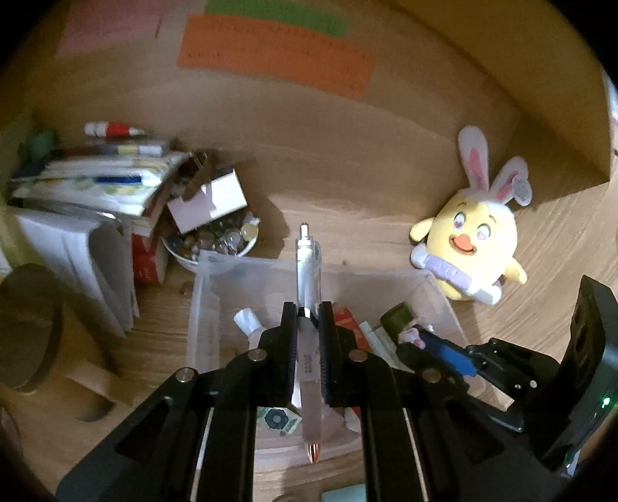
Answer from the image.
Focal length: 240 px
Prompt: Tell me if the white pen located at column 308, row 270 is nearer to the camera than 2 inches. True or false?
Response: False

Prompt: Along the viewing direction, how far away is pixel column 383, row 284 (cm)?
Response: The camera is 26.0 centimeters from pixel column 383, row 284.

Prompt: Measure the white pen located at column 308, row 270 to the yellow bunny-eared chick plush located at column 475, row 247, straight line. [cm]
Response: It comes to 28.7 centimeters.

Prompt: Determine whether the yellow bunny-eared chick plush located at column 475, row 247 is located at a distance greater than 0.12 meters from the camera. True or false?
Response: True

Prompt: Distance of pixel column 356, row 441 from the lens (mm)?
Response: Its depth is about 169 millimeters.

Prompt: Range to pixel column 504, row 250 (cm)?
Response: 26.7 centimeters from the camera.

